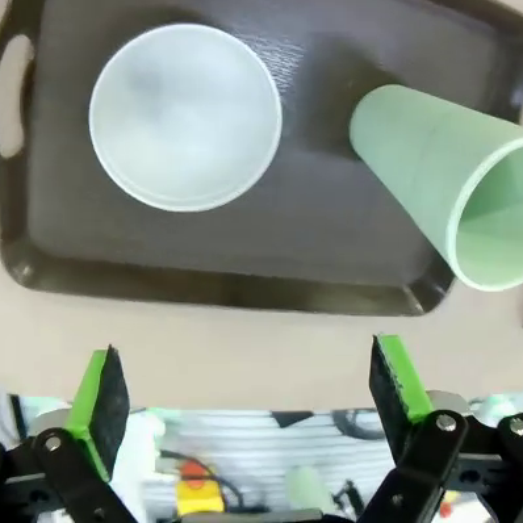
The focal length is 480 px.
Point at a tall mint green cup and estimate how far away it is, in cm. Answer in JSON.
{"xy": [481, 217], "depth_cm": 29.2}
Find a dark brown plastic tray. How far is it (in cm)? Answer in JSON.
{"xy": [343, 20], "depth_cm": 31.9}
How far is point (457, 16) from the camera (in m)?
0.34
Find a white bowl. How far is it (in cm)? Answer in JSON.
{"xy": [185, 105], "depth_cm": 31.1}
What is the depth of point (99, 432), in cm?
10.4
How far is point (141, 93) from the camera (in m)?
0.30
